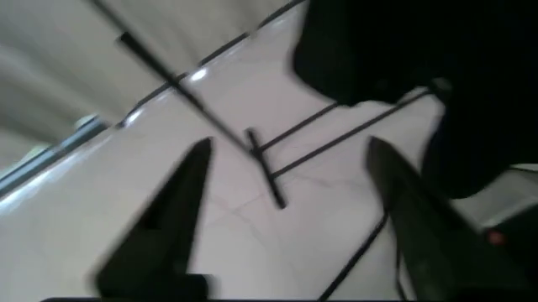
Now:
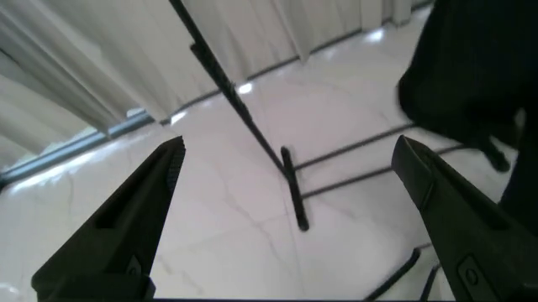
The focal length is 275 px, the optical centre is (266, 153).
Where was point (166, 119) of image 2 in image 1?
[122, 122]
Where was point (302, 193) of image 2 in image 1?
[272, 172]
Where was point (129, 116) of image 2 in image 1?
[79, 126]
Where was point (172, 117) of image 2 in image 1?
[128, 118]
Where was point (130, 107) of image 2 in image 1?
[80, 116]
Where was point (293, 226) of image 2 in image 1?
[270, 206]
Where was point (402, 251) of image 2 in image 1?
[376, 208]
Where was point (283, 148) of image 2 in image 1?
[248, 130]
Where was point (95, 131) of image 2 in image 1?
[47, 147]
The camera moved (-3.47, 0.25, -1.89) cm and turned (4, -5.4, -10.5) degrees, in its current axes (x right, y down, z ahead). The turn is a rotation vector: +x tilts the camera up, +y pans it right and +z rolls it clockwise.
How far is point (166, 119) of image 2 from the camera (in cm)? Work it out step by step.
In image 1: (122, 122)
Lens distortion: small
With the camera's turn undone = (122, 122) rotated by (-4, 5.4, 10.5) degrees = (160, 120)
Shift in x = 160 - 166 = -6 px, too small to triangulate
Depth by eye: about 167.1 cm
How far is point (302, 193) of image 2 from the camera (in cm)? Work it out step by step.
In image 1: (272, 172)
Lens distortion: small
With the camera's turn undone = (272, 172) rotated by (-4, 5.4, 10.5) degrees = (293, 195)
Shift in x = 293 - 302 = -9 px, too small to triangulate
Depth by eye: about 112.0 cm
